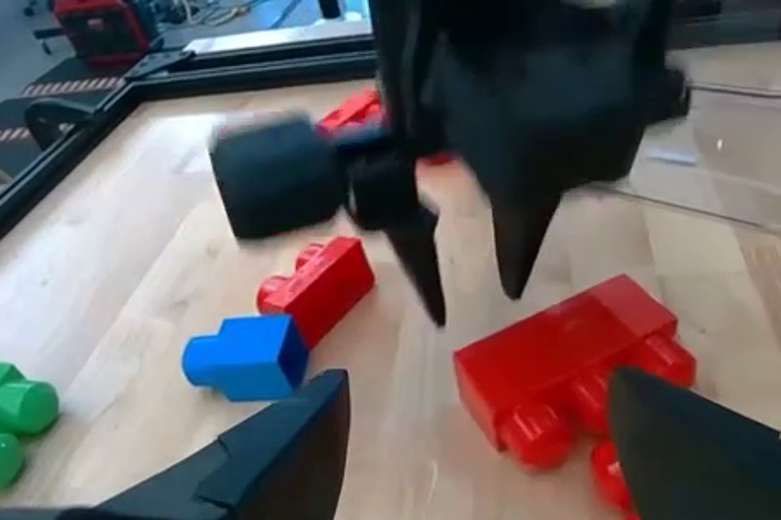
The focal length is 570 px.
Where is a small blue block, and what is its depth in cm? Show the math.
Position in the image: (249, 360)
Edges: (183, 362), (308, 355)
Size in the image = sqrt((308 - 183)^2 + (362 - 355)^2) = 125 px
Physical size ≈ 6.2 cm
Depth = focal length * physical size / size in the image = 570 * 6.2 / 125 = 28.3 cm
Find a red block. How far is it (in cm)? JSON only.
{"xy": [329, 282], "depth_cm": 31.3}
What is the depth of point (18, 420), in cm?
28.4
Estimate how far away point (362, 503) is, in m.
0.244
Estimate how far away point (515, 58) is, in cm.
15.7
